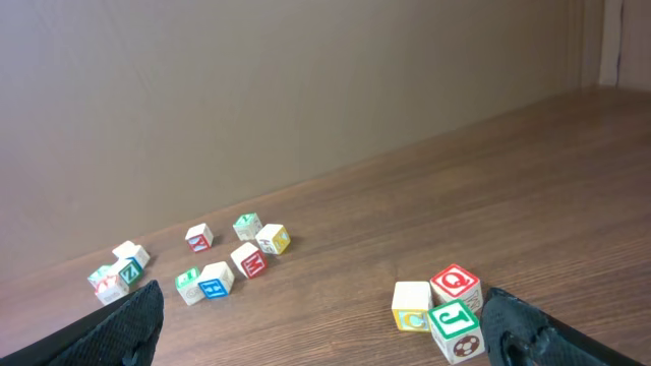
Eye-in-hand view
How far is the plain pale block @ column 412, row 304 in front of your fingers, counting only the gripper's forward direction?
=> Still 13.6 centimeters.
gap between jaw tips and the green block @ column 453, row 318?
=> 19.7 centimeters.
Looking at this frame, should the TCP go left to align with the red-lettered block @ column 455, row 284? Yes or no?
=> No.
Homework: given the wrist camera view, must the robot's hand move up or down to point directly at the plain pale block @ column 412, row 304?
=> It has to go down to point at the plain pale block @ column 412, row 304.
Say whether the arm needs to shift left or right to align with the plain pale block @ column 412, row 304.
=> Right!
